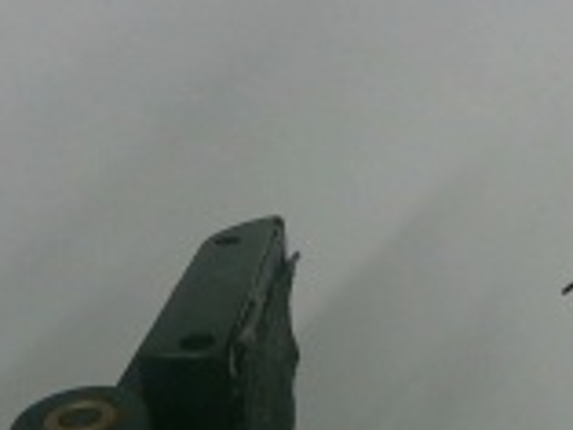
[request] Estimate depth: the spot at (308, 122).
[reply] 0.176 meters.
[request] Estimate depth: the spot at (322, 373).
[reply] 0.160 meters.
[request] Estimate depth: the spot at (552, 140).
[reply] 0.175 meters.
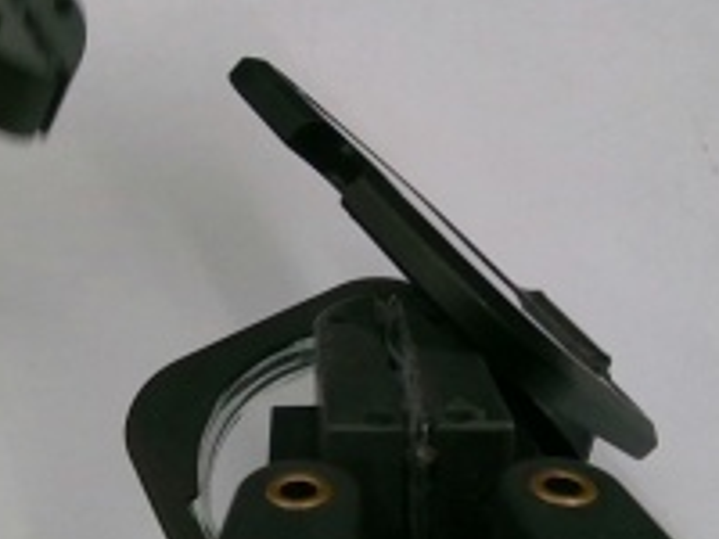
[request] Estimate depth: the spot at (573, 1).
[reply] 0.417 meters.
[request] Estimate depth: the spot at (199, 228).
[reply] 0.308 meters.
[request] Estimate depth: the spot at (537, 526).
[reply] 0.062 meters.
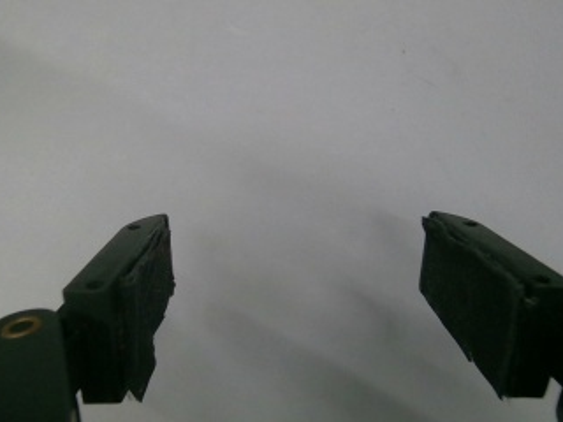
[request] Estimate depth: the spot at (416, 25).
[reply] 0.186 meters.
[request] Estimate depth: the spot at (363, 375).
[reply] 0.115 meters.
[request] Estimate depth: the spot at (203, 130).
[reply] 0.152 meters.
